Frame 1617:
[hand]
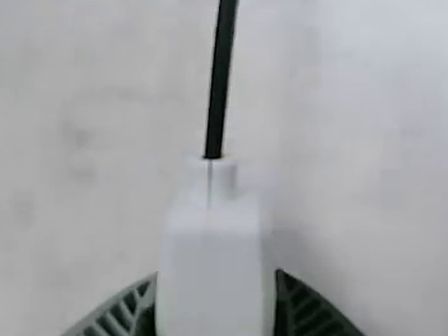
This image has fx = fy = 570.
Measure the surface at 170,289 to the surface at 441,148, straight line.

Close to 72 millimetres.

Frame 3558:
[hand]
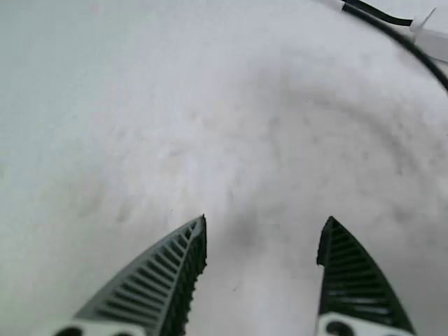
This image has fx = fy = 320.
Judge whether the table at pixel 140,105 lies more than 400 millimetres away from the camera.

No.

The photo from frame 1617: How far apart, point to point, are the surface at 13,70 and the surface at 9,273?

Straight line: 56 millimetres.

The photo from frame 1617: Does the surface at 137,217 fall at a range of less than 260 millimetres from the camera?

Yes.

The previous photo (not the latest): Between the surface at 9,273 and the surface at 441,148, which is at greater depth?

Probably the surface at 9,273.

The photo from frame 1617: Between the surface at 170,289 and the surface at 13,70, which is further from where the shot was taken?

The surface at 13,70 sits farther back.

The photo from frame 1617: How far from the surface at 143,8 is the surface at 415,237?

Looks like 85 millimetres.

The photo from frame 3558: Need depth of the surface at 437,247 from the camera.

About 163 millimetres from the camera.

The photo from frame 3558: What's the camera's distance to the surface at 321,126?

The surface at 321,126 sits about 208 millimetres away.

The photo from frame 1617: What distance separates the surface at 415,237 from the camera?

Roughly 141 millimetres from the viewpoint.

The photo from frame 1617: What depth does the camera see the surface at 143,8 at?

Roughly 134 millimetres from the viewpoint.

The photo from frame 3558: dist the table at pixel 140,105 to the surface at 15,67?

My estimate is 147 millimetres.

